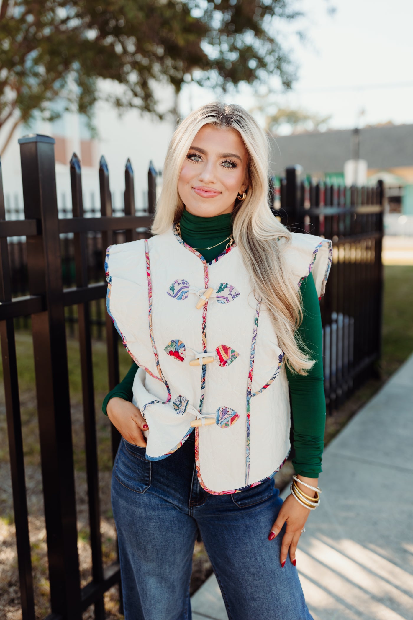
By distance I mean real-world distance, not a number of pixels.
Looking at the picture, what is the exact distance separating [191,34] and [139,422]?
20.2ft

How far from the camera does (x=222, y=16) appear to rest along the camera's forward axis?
7.25 m

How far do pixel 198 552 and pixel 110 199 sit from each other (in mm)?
2004

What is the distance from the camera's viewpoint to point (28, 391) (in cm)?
545

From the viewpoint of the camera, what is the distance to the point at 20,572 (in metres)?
1.85

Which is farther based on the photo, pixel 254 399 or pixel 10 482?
pixel 10 482

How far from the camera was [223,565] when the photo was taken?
154cm

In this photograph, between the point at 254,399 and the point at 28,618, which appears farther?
the point at 28,618

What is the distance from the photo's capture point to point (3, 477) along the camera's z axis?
3727 mm

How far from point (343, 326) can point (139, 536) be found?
11.7ft

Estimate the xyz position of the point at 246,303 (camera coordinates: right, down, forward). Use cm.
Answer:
(12, -2, 148)

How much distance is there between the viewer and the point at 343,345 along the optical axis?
4805 millimetres

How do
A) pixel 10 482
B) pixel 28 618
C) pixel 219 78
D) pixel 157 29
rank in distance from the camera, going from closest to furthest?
pixel 28 618 < pixel 10 482 < pixel 157 29 < pixel 219 78

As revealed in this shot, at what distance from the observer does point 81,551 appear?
9.53 feet

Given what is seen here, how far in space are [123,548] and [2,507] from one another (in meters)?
2.06

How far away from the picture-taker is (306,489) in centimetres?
155

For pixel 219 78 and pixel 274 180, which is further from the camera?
pixel 219 78

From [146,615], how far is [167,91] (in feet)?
54.0

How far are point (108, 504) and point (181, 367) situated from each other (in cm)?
229

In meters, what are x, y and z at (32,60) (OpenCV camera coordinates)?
(-2.45, -3.52, 7.17)

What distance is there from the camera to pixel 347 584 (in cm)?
249

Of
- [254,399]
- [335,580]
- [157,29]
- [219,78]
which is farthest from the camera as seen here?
[219,78]

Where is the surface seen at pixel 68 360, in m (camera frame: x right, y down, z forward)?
(-1.76, 0.64, 6.48)
